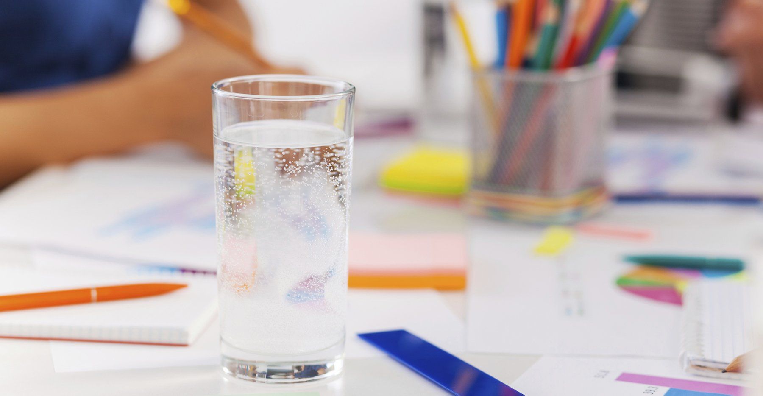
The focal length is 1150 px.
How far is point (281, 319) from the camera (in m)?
0.504
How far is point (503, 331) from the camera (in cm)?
57.6
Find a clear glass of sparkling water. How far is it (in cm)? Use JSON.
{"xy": [283, 224], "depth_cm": 50.2}
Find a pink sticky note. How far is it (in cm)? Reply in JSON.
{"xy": [407, 253], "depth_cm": 66.2}
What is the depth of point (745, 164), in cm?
85.6
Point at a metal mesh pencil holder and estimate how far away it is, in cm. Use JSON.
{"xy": [539, 143], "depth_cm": 72.8}
